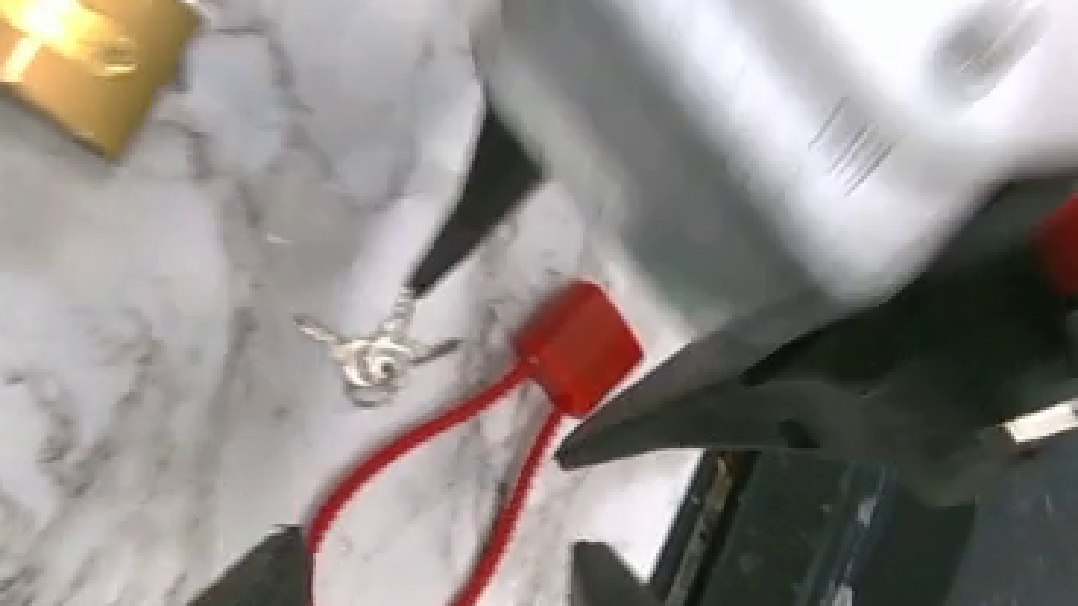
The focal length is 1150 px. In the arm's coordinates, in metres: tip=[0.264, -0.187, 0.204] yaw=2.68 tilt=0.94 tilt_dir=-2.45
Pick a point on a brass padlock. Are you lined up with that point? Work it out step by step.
Brass padlock: at (42, 10)
Where the gripper would land if it went straight down: (133, 469)
Error right in the picture ≈ -0.025 m
Error up in the picture ≈ 0.114 m
Picture right, in the arm's axes = (cos(yaw), sin(yaw)) = (cos(2.68), sin(2.68)) = (-0.895, 0.445)
Picture up, in the arm's axes = (-sin(yaw), cos(yaw)) = (-0.445, -0.895)
Move = error right · picture right + error up · picture up = -0.025 · (-0.895, 0.445) + 0.114 · (-0.445, -0.895) = (-0.028, -0.113) m
New position = tip + move = (0.264, -0.187) + (-0.028, -0.113) = (0.236, -0.300) m
Length of the move = √((-0.028)² + (-0.113)²) = 0.116 m
Lined up (within 0.02 m)? 0.116 ≥ 0.02, so no
